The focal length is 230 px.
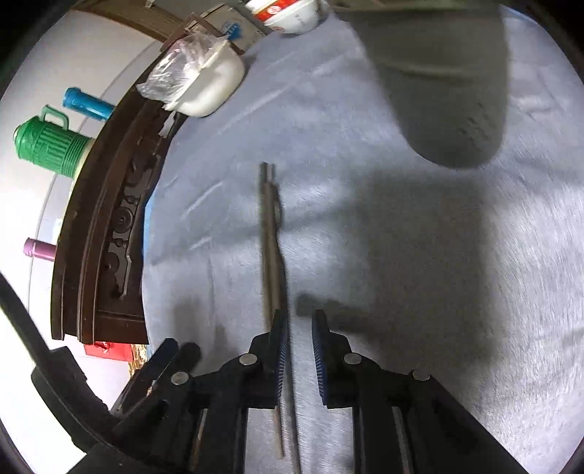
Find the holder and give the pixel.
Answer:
(449, 91)

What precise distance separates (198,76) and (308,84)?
200mm

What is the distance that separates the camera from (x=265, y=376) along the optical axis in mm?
74

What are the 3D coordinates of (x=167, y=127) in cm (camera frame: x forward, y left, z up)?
(46.1, 34.9, 35.0)

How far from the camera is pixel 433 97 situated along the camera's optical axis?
4.41 inches

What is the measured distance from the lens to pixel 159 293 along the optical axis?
0.288 m

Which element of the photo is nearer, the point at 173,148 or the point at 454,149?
the point at 454,149

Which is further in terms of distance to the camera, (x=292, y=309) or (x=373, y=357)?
(x=292, y=309)

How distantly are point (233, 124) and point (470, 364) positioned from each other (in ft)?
1.171

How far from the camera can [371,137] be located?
0.138 meters

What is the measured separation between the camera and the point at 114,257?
0.368 metres

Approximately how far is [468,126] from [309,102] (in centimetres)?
15.2

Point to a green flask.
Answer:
(47, 146)

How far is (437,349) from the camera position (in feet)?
0.298

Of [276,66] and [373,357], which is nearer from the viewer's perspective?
[373,357]

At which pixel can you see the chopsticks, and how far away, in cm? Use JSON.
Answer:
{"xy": [272, 248], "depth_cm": 16.8}

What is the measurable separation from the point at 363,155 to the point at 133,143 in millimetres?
542

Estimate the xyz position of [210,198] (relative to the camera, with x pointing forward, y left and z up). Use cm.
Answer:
(24.8, 10.2, 7.0)

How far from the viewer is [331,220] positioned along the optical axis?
144 millimetres

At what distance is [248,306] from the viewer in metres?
0.173
